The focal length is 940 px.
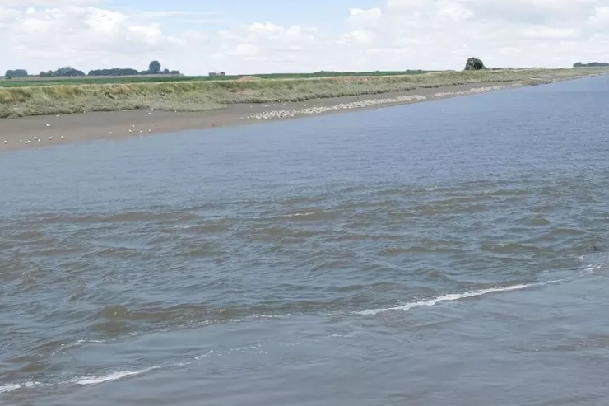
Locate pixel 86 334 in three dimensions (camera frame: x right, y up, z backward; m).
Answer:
(-2.90, -1.75, -12.32)

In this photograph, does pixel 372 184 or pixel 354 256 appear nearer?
pixel 354 256

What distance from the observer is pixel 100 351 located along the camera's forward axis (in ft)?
38.2

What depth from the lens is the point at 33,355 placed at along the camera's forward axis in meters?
11.4

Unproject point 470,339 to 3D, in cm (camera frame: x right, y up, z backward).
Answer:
(209, -173, -1208)

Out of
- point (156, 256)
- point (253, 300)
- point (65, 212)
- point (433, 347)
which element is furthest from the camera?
point (65, 212)

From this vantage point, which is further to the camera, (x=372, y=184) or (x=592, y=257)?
(x=372, y=184)

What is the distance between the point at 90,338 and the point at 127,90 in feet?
192

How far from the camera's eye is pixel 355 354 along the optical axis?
1148cm

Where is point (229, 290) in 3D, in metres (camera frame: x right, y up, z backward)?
(-1.18, -1.36, -14.54)

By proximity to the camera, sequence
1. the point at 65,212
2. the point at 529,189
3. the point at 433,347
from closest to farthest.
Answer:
the point at 433,347 → the point at 65,212 → the point at 529,189

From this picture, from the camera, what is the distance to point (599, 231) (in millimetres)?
19685

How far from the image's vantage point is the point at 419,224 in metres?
20.2

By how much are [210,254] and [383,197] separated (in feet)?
26.3

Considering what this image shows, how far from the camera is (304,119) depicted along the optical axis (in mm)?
59744

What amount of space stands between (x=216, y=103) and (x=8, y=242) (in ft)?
168

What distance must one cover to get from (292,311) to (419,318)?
1.78m

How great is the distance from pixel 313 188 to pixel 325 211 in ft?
13.4

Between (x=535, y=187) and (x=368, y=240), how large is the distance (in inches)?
374

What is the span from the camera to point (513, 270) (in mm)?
16052

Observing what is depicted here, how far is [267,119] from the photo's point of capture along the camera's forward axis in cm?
5942

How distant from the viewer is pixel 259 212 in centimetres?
2155

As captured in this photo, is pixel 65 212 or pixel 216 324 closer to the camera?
pixel 216 324
